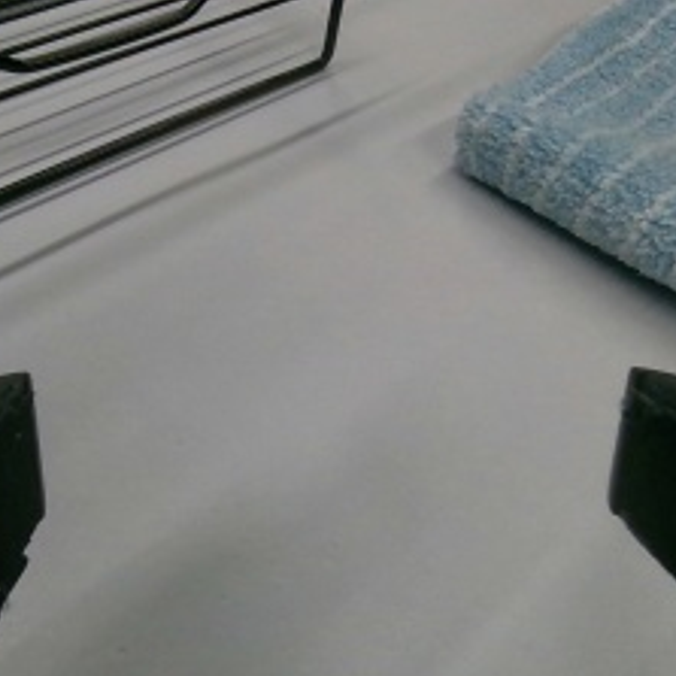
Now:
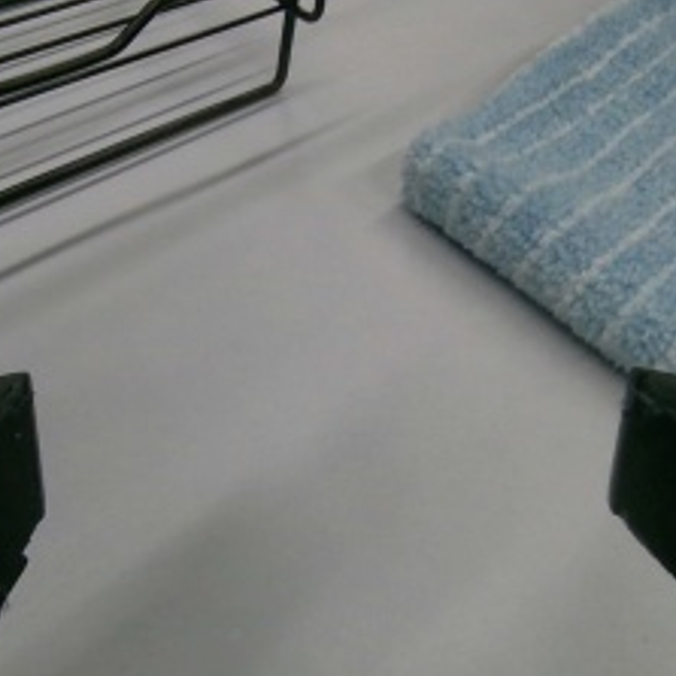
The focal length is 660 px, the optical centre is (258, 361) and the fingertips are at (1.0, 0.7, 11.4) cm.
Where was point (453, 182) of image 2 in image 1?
[509, 137]
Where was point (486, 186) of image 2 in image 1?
[543, 138]
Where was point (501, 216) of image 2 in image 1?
[560, 165]
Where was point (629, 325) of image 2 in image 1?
out of view
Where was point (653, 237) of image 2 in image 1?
out of view
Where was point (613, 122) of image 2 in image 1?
[659, 85]
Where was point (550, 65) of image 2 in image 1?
[594, 31]
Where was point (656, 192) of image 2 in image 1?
out of view
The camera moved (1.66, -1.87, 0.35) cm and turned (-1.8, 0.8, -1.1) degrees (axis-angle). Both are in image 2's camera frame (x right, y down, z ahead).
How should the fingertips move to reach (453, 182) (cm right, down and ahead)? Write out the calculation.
Match in image 1: (509, 137)
Lens distortion: small
With the camera's turn undone = (509, 137) rotated by (1.8, -0.8, 1.1) degrees = (506, 120)
Disparity in y = 120 − 182 = -62 px
Pixels from centre = 120 − 361 = -241 px
Depth = (focal length × move down − pixels from centre × move ahead) ÷ disparity = (660 × (-1.87) − (-241) × 0.35) ÷ (-62) = (-1234.2 − (-84.35)) ÷ (-62) = -1149.85 ÷ (-62) = 18.5 cm
Right of the camera = (x − centre x) × depth ÷ focal length = (453 − 258) × 18.5 ÷ 660 = 5.5 cm
Down from the camera = (y − centre y) × depth ÷ focal length = (182 − 361) × 18.5 ÷ 660 = -5.0 cm
From the fingertips = (right, down, depth) − fingertips = (5.5, -5.0, 18.5) − (1.0, 0.7, 11.4) = (4.5, -5.7, 7.1) cm
Would closing now pinch that exact spot? no
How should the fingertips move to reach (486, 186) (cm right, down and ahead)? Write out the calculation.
Match in image 1: (543, 138)
Lens distortion: small
With the camera's turn undone = (543, 138) rotated by (1.8, -0.8, 1.1) degrees = (540, 122)
Disparity in y = 122 − 186 = -64 px
Pixels from centre = 122 − 361 = -239 px
Depth = (focal length × move down − pixels from centre × move ahead) ÷ disparity = (660 × (-1.87) − (-239) × 0.35) ÷ (-64) = (-1234.2 − (-83.65)) ÷ (-64) = -1150.55 ÷ (-64) = 18.0 cm
Right of the camera = (x − centre x) × depth ÷ focal length = (486 − 258) × 18.0 ÷ 660 = 6.2 cm
Down from the camera = (y − centre y) × depth ÷ focal length = (186 − 361) × 18.0 ÷ 660 = -4.8 cm
From the fingertips = (right, down, depth) − fingertips = (6.2, -4.8, 18.0) − (1.0, 0.7, 11.4) = (5.2, -5.5, 6.6) cm
Would closing now pinch that exact spot? no
